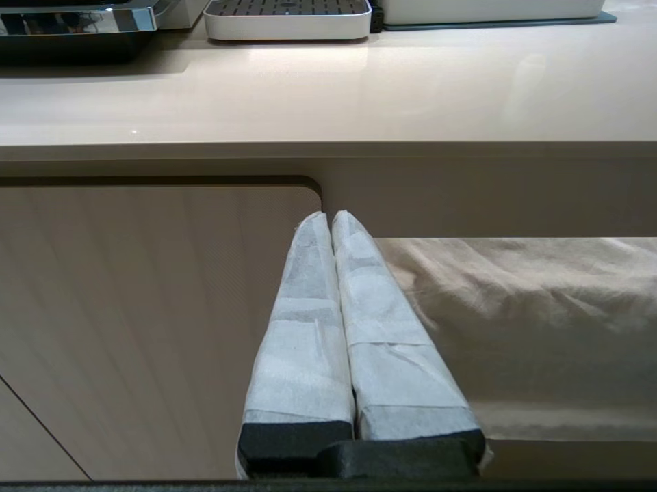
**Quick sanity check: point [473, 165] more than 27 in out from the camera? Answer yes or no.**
no

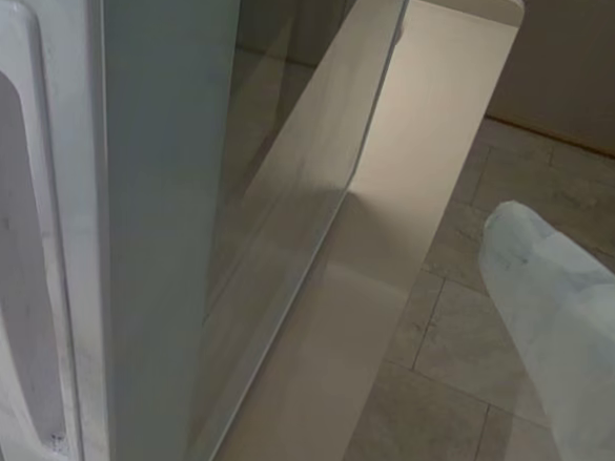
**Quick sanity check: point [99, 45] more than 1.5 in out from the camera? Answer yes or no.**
yes

